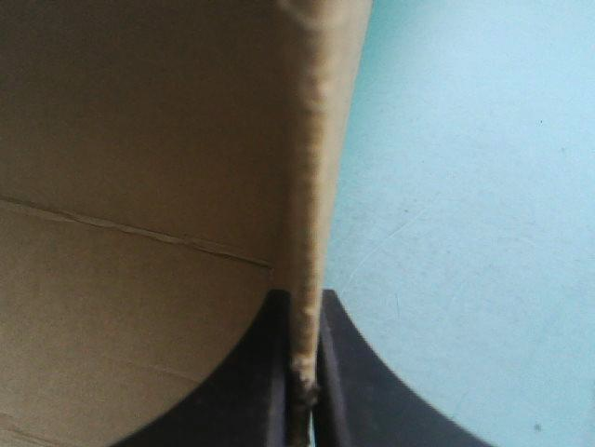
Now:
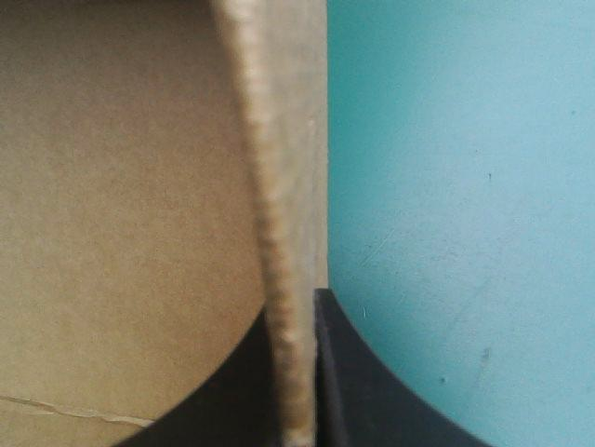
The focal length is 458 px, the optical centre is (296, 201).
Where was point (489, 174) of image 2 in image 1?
[562, 140]
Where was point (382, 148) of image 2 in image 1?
[416, 88]
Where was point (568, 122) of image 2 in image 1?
out of view
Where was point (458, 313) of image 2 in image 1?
[545, 314]
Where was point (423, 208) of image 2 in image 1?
[477, 165]
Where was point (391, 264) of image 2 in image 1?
[434, 231]
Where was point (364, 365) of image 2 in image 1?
on the gripper
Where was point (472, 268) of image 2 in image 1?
[557, 252]
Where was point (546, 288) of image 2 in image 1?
out of view
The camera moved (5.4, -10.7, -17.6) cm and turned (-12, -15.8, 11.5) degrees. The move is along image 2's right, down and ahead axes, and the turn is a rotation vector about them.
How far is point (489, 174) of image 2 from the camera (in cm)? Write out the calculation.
In image 1: (562, 140)
Lens distortion: small
Without the rotation = (562, 140) rotated by (12, 15.8, -11.5) degrees = (764, -78)
Disparity in x = 764 - 489 = 275 px
Pixels from centre = 764 - 296 = 468 px
Depth = (focal length * move right - pixels from centre * move ahead) / disparity = (458 * 5.4 - 468 * (-17.6)) / 275 = (2473.2 - (-8236.8)) / 275 = 10710 / 275 = 38.9 cm
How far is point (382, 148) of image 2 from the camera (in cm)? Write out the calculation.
In image 1: (416, 88)
Lens distortion: small
Without the rotation = (416, 88) rotated by (12, 15.8, -11.5) degrees = (541, -84)
Disparity in y = -84 - 148 = -232 px
Pixels from centre = -84 - 201 = -285 px
Depth = (focal length * move down - pixels from centre * move ahead) / disparity = (458 * (-10.7) - (-285) * (-17.6)) / (-232) = (-4900.6 - 5016) / (-232) = -9916.6 / (-232) = 42.7 cm
